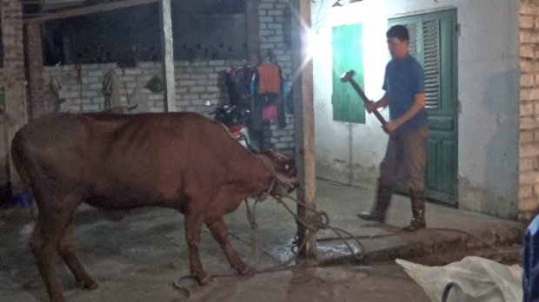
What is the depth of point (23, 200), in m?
8.680
